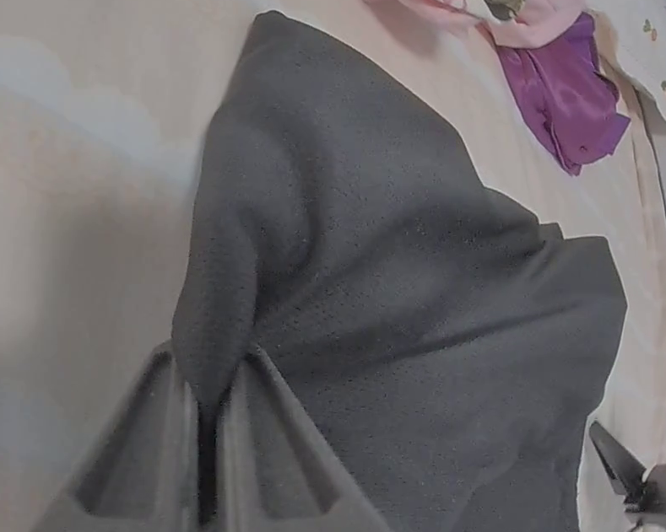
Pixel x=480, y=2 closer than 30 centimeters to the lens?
Yes.
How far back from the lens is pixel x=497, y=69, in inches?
11.8 inches.
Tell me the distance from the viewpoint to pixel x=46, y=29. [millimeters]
84 millimeters.
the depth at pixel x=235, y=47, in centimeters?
12.9 centimeters.
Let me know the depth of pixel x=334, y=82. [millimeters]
146 millimeters.
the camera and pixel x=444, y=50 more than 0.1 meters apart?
Yes.
